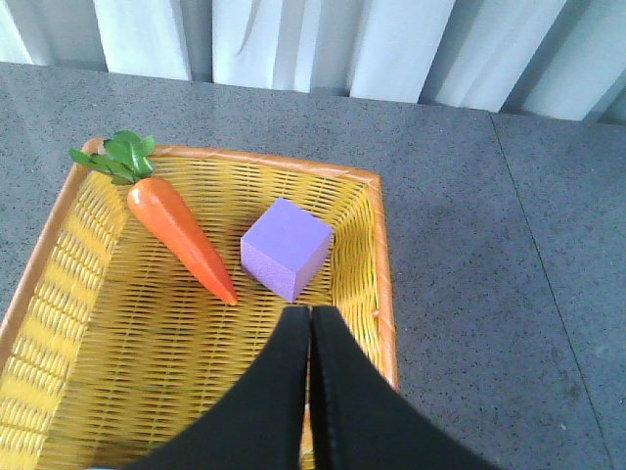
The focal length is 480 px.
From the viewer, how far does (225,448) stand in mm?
60

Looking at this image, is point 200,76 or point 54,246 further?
point 200,76

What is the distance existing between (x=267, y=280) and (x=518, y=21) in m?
0.412

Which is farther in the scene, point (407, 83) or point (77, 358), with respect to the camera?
point (407, 83)

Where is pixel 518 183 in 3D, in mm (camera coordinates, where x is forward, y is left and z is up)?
(603, -260, 50)

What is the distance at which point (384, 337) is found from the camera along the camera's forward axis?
38.5 cm

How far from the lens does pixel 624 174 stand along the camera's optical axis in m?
0.643

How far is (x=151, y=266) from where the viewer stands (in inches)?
17.94

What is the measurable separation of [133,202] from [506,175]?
0.442 m

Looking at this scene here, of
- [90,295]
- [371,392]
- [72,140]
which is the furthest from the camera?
[72,140]

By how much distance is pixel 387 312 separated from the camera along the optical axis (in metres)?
0.396

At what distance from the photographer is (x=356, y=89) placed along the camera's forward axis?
0.641 metres

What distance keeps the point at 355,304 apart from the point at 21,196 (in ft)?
1.158

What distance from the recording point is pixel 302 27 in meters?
0.566

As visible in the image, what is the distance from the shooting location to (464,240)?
54.1cm

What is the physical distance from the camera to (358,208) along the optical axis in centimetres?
48.5

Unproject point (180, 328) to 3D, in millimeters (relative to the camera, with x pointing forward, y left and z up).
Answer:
(427, 114, -92)

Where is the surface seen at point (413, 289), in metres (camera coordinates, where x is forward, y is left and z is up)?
(0.495, -0.106, -0.067)

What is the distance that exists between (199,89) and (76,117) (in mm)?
148

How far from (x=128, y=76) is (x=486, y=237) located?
477 millimetres

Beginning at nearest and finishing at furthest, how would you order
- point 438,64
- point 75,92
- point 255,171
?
point 255,171, point 75,92, point 438,64

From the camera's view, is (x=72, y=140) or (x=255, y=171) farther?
(x=72, y=140)

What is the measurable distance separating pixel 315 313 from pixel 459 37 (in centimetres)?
57.4
